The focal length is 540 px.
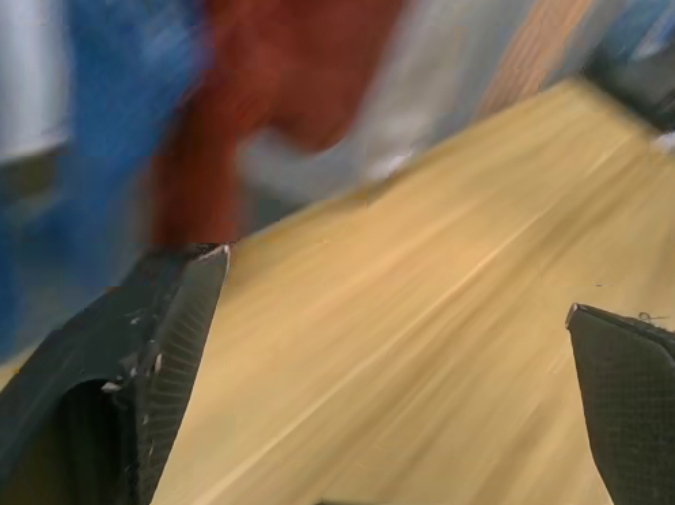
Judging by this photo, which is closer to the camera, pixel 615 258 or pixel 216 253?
pixel 216 253

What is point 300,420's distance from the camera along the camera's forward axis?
0.251 metres

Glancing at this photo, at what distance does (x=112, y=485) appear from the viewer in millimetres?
66

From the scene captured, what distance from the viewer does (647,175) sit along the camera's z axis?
1.461 feet

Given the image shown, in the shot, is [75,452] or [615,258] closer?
[75,452]

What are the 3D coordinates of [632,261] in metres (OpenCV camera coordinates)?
(0.202, 0.006, 0.349)

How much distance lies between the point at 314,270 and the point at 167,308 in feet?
0.813

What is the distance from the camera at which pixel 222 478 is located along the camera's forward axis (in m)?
0.228

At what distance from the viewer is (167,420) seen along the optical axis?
0.073 metres

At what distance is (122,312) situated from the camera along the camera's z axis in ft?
0.228

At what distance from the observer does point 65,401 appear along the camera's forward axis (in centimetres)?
5.9

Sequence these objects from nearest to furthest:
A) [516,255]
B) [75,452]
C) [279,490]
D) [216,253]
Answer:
[75,452], [216,253], [279,490], [516,255]

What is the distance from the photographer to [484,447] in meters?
0.247

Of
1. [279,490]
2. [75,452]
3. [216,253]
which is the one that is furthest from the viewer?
[279,490]

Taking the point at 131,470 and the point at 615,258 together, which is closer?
the point at 131,470

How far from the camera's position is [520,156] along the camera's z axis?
1.393 feet

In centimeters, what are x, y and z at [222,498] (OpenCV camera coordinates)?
(-4.8, 10.4, 22.2)

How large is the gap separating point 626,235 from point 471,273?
0.132 meters

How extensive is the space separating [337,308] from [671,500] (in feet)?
0.774

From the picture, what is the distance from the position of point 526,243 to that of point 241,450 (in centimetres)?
22.6

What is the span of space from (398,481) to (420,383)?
53mm

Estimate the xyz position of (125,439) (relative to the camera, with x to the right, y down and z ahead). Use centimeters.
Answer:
(-2.5, 2.2, 6.3)

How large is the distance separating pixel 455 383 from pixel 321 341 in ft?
0.242
